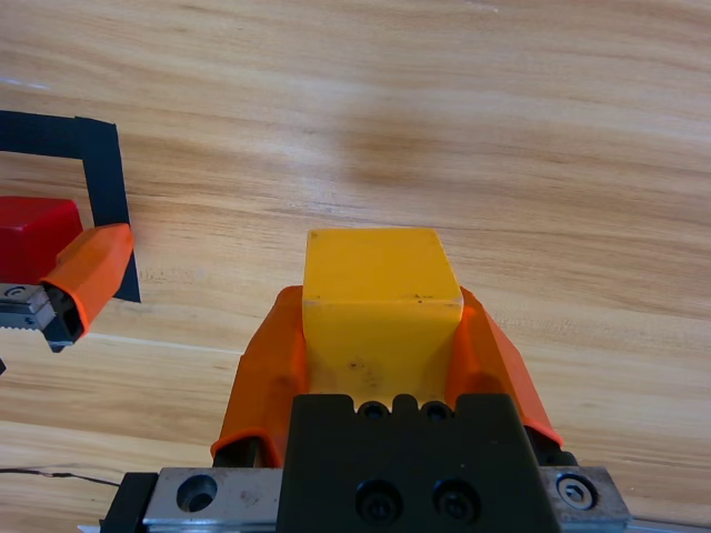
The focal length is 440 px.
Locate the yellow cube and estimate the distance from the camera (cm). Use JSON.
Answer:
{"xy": [382, 307], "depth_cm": 11.6}

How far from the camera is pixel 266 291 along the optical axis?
0.813 feet

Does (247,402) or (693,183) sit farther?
(693,183)

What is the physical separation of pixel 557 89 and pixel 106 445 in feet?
1.21

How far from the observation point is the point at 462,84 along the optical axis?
191 mm

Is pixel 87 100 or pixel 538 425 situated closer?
pixel 538 425

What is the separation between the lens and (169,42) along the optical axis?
0.619ft

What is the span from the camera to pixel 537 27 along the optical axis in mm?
179

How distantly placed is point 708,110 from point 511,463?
0.21m

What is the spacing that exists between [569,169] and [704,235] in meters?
0.08

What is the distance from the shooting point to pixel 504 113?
0.20 meters

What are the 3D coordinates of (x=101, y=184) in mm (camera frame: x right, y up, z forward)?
(-130, 47, 222)

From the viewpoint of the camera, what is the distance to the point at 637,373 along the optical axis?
263mm

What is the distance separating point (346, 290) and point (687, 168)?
0.616 ft

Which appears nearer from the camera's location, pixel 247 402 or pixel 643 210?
pixel 247 402

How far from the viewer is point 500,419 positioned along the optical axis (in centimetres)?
7.8

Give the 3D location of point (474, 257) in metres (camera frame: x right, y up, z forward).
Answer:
(0.063, 0.010, 0.231)

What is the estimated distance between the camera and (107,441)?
12.50 inches
